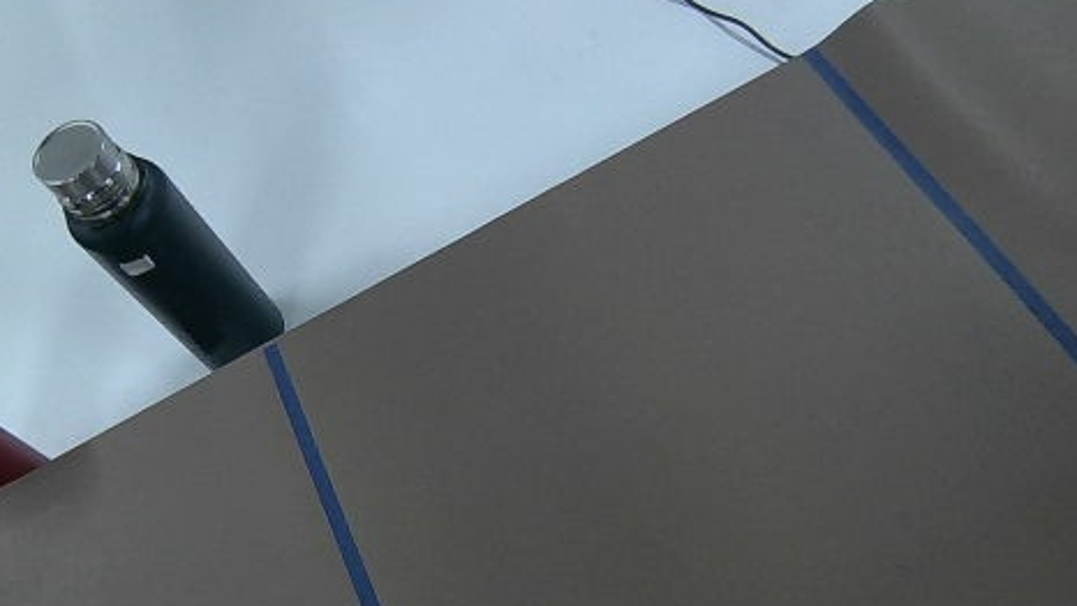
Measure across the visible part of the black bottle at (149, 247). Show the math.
Physical size: about 6.5 cm
Edges: (118, 279), (190, 208)
Size in the image = sqrt((190 - 118)^2 + (279 - 208)^2) = 101 px
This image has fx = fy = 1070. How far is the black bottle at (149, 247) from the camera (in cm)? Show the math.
Depth = focal length * physical size / size in the image = 1070 * 6.5 / 101 = 68.9 cm
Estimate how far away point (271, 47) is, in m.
0.974
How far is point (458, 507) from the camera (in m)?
0.616
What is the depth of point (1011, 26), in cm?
67.0
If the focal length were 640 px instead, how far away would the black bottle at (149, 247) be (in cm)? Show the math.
Depth = focal length * physical size / size in the image = 640 * 6.5 / 101 = 41.2 cm
